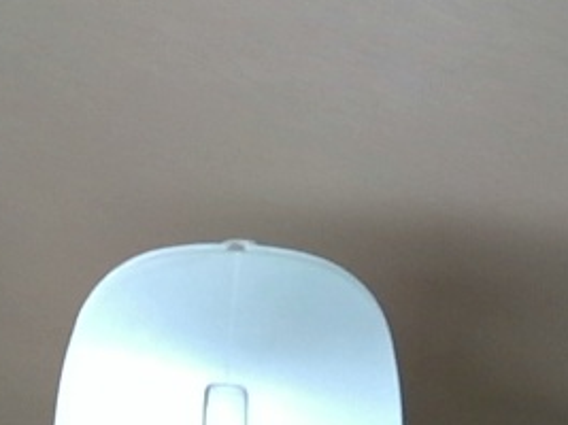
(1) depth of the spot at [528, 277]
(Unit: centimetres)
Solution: Estimated at 29.0 cm.
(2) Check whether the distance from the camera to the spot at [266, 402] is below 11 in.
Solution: yes
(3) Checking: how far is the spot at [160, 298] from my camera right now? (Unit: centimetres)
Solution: I'd estimate 14.3 cm.
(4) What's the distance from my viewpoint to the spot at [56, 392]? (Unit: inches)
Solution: About 12.9 in from the camera.
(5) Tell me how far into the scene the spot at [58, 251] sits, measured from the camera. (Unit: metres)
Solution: Roughly 0.319 m.
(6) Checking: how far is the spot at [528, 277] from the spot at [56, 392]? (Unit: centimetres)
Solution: About 18.7 cm apart.
